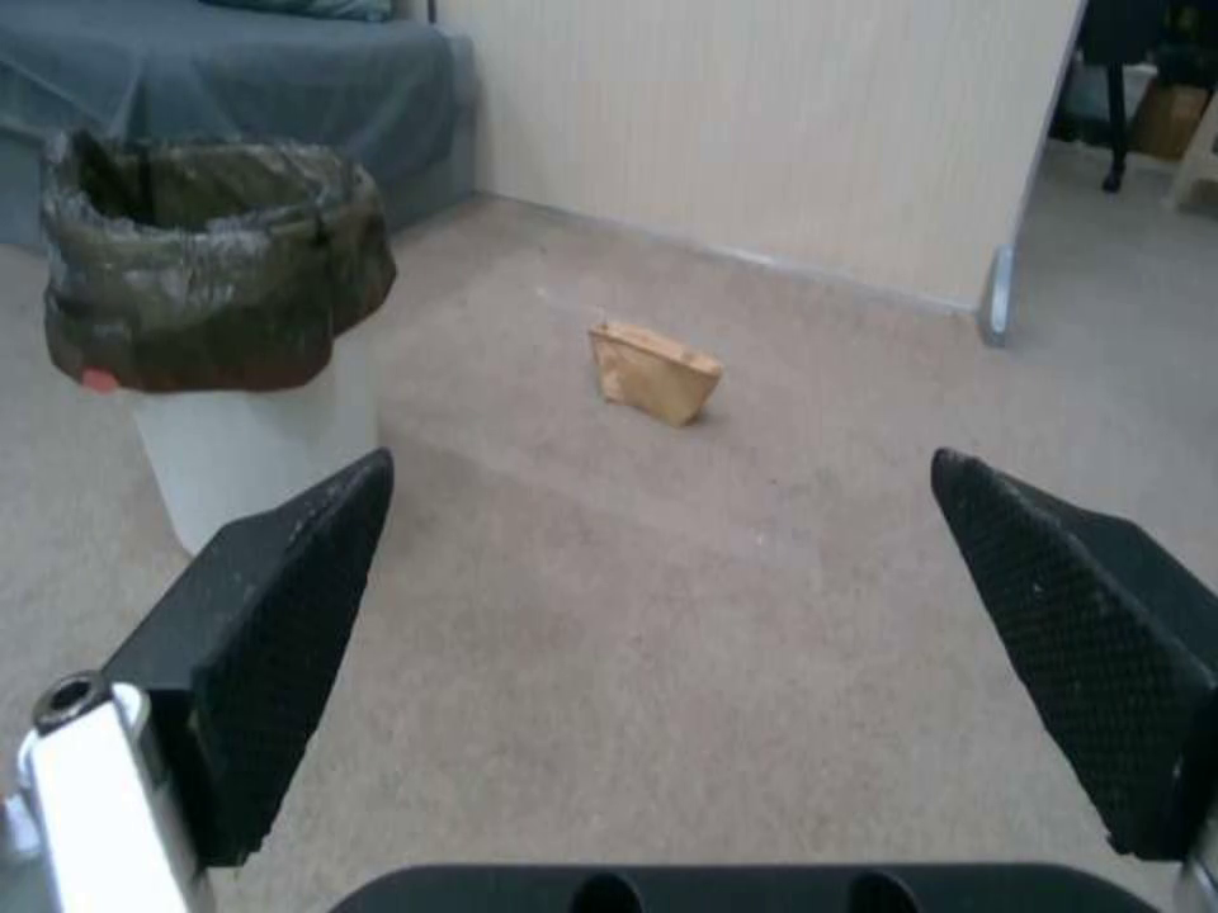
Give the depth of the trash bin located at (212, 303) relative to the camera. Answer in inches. 18.3 inches
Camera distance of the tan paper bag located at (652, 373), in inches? 34.3 inches
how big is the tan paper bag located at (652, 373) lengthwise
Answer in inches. 7.3 inches
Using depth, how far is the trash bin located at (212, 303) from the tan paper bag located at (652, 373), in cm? 54.1 centimeters
